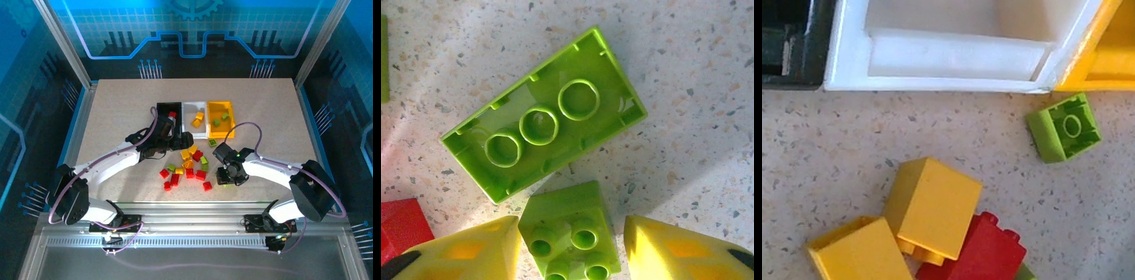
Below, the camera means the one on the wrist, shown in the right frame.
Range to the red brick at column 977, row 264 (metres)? It's about 0.209 m away.
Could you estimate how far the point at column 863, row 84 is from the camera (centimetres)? 19.5 cm.
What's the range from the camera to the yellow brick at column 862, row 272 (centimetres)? Maybe 18.4 cm.
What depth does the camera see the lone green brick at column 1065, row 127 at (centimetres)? The depth is 25.8 cm.
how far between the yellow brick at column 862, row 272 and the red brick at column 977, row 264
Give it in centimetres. Close to 5.5 cm.
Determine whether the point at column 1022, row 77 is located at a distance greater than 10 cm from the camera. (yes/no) yes
